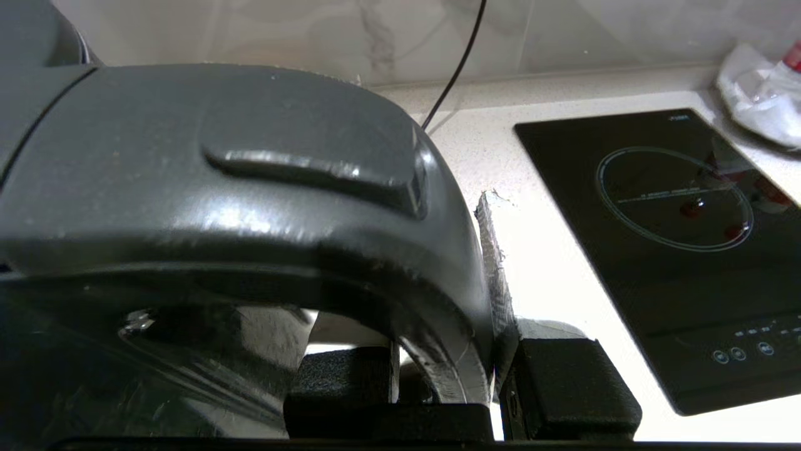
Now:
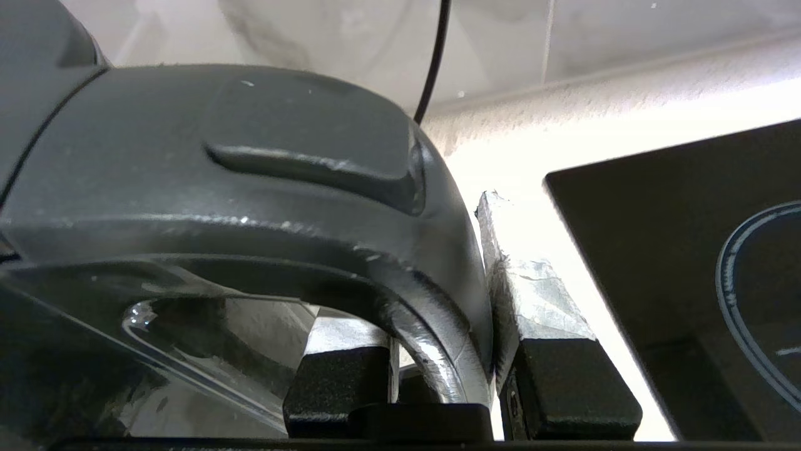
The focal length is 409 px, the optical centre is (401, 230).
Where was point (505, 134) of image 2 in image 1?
[491, 102]
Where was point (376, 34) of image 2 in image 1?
[433, 31]
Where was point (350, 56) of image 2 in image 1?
[416, 41]
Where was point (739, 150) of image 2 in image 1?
[614, 124]
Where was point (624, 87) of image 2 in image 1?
[559, 83]
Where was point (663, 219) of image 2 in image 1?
[574, 153]
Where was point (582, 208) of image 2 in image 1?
[532, 144]
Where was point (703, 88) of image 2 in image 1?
[600, 90]
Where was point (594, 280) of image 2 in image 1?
[537, 177]
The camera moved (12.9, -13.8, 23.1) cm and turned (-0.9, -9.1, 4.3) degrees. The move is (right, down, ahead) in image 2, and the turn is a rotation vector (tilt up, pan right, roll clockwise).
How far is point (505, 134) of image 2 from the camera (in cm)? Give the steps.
Same point in image 1: (491, 102)
Lens distortion: small
Corrected for the turn = (491, 102) rotated by (0.9, 9.1, -4.3) degrees = (552, 79)
Shift in y = 79 − 134 = -55 px
Pixels from centre = 79 − 230 = -151 px
Depth = (focal length × move down − pixels from centre × move ahead) / shift = (409 × (-13.8) − (-151) × 23.1) / (-55) = (-5644.2 − (-3488.1)) / (-55) = -2156.1 / (-55) = 39.2 cm
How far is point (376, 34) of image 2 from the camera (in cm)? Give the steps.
Same point in image 1: (433, 31)
Lens distortion: small
Corrected for the turn = (433, 31) rotated by (0.9, 9.1, -4.3) degrees = (484, 14)
Shift in x = 484 − 376 = 108 px
Pixels from centre = 484 − 401 = 83 px
Depth = (focal length × move right − pixels from centre × move ahead) / shift = (409 × 12.9 − 83 × 23.1) / 108 = (5276.1 − 1917.3) / 108 = 3358.8 / 108 = 31.1 cm
